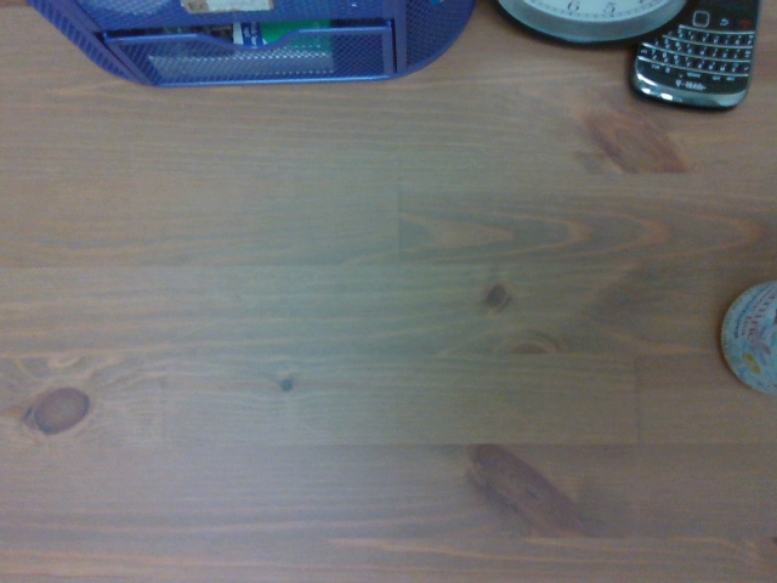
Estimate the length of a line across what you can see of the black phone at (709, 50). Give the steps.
Real size ≈ 5.3 cm
Endpoints: (644, 42), (751, 56)
Size in pixels = sqrt((751 - 644)^2 + (56 - 42)^2) = 108 px
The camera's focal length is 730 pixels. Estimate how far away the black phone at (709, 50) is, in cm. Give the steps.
Distance = focal length * real size / size in pixels = 730 * 5.3 / 108 = 35.8 cm
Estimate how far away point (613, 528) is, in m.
0.365
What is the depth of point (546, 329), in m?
0.369
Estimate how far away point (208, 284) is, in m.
0.370
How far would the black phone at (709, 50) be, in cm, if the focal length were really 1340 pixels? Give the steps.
Distance = focal length * real size / size in pixels = 1340 * 5.3 / 108 = 65.8 cm
